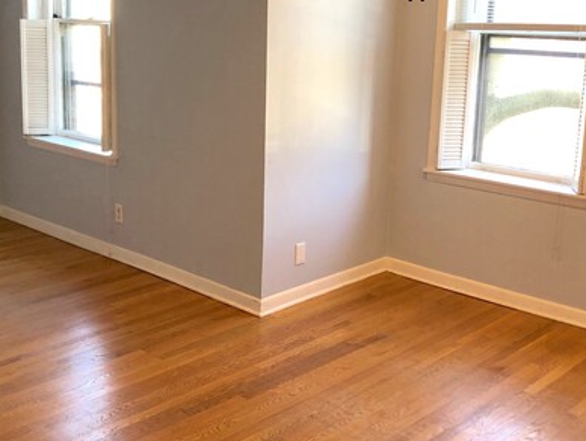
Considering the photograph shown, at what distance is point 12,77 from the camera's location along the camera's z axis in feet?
17.2

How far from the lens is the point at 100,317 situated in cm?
388

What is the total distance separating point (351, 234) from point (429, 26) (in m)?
1.24

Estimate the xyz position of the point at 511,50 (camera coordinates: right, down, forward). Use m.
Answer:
(1.15, -0.89, 4.07)

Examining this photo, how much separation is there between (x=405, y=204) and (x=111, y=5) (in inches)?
81.2

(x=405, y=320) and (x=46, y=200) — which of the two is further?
(x=46, y=200)

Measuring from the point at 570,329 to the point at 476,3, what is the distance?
174 centimetres

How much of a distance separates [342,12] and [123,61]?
51.6 inches

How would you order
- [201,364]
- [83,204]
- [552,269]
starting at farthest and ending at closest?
[83,204] > [552,269] > [201,364]

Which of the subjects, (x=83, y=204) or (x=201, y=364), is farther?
(x=83, y=204)

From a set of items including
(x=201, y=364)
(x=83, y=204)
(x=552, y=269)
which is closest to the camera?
(x=201, y=364)

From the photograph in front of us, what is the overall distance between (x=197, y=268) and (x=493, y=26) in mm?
2032

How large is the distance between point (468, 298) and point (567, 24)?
1522 mm

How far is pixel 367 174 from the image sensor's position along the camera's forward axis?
14.6 ft

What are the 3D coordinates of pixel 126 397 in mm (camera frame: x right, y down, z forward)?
(-660, 698, 3104)

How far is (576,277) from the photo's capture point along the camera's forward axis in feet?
12.9

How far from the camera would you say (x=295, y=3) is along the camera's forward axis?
12.2ft

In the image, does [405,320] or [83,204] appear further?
[83,204]

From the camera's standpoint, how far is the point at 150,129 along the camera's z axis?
433cm

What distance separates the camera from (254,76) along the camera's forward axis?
12.2 feet

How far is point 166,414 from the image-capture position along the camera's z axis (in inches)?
118

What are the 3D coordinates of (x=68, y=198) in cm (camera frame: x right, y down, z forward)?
(-146, -14, 502)

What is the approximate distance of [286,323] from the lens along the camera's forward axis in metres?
3.89
